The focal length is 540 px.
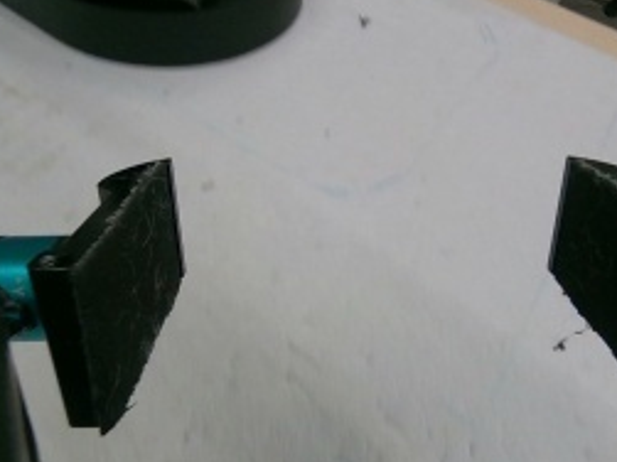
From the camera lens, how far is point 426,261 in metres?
0.206

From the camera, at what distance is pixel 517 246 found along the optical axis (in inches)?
8.49

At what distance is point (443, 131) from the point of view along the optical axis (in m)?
0.253

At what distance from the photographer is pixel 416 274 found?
20.3 centimetres

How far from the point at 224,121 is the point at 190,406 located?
0.128m

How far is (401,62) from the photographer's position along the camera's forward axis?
0.283 metres

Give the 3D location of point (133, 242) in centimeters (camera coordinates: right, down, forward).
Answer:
(-2.9, 0.2, 9.0)

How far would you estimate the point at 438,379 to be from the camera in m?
0.178

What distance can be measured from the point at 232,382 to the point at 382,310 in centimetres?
5.8

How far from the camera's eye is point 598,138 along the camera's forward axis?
0.263m

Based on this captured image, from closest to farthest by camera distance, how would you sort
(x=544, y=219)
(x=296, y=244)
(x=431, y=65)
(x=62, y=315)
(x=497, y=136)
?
1. (x=62, y=315)
2. (x=296, y=244)
3. (x=544, y=219)
4. (x=497, y=136)
5. (x=431, y=65)

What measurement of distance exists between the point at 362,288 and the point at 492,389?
0.183 feet

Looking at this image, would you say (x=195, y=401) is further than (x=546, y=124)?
No

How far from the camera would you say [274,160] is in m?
0.230

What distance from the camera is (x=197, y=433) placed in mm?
161

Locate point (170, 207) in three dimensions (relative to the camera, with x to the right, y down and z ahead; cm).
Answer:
(-2.8, -0.5, 11.0)

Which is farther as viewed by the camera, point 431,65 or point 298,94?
point 431,65

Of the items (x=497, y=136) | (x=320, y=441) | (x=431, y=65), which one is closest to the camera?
(x=320, y=441)

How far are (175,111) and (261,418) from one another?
14.3 centimetres

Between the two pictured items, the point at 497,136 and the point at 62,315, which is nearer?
the point at 62,315

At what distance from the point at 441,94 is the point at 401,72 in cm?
2.4

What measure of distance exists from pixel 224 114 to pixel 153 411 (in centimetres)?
13.5

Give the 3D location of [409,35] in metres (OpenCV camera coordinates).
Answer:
(0.058, -0.111, 0.300)
